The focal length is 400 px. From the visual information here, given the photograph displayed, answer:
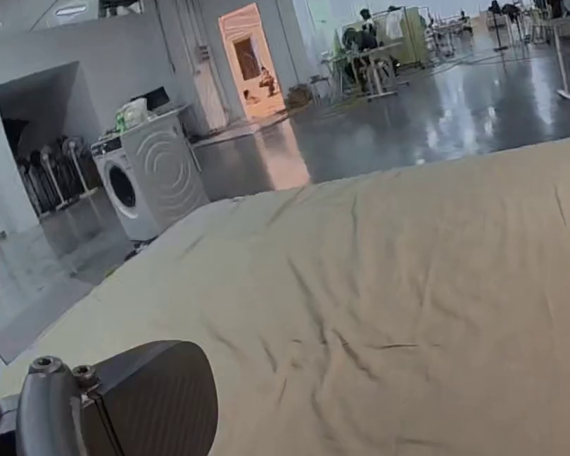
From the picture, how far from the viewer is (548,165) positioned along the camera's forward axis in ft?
2.756

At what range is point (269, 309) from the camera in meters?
0.802

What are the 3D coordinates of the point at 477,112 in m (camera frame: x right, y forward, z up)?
(1.770, 3.305, 1.076)

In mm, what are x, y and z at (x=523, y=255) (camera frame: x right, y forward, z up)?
(403, 606, -60)

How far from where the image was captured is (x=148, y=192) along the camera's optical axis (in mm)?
2901

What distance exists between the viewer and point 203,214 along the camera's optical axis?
1.590 meters

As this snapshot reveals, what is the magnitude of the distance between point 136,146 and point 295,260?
2.272 meters

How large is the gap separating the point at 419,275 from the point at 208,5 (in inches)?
329.97

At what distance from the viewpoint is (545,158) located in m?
0.879

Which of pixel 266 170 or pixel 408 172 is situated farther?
pixel 266 170

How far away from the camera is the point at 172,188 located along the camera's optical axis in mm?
3073

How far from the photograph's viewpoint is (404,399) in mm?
483

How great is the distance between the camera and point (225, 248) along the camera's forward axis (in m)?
1.190

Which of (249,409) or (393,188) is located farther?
(393,188)

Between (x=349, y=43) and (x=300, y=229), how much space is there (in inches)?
250.90

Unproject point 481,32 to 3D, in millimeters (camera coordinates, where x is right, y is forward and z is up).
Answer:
(3297, 5782, 3436)

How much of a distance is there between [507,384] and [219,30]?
839.4 centimetres

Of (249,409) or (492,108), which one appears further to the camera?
(492,108)

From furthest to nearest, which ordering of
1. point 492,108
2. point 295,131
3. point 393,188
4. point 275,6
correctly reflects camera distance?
point 275,6 → point 295,131 → point 492,108 → point 393,188

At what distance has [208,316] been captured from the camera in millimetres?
875

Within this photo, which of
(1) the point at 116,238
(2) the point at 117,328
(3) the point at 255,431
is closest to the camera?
(3) the point at 255,431

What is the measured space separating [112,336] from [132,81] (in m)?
7.511

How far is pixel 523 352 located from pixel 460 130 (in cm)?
299.3
